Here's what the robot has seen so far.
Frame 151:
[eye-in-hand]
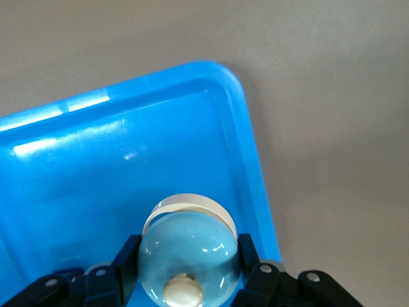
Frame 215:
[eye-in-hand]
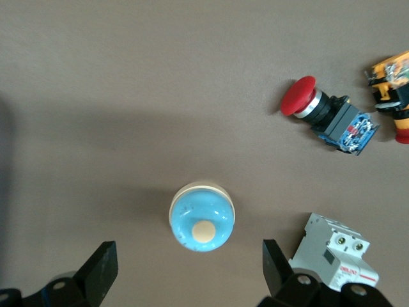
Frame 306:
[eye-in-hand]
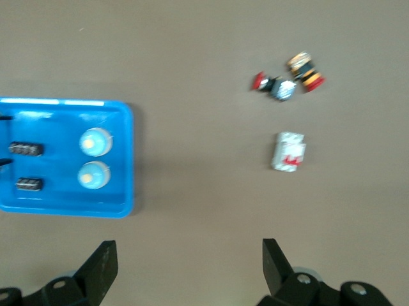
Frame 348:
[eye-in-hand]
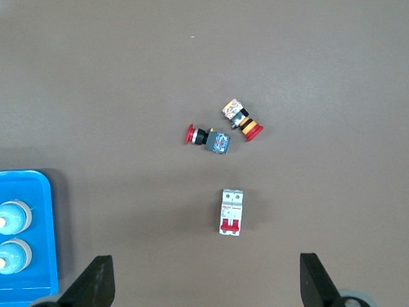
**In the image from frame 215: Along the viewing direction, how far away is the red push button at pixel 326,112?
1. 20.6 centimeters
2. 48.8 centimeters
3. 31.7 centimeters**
1

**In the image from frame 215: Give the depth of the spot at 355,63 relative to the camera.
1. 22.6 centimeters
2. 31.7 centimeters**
1

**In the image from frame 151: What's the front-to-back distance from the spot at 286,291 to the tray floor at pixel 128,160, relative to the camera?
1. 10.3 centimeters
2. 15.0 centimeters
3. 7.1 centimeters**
2

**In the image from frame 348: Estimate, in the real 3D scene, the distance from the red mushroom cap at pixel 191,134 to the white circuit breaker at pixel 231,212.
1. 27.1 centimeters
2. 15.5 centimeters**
2

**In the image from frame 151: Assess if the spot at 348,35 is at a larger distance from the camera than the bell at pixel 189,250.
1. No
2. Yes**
2

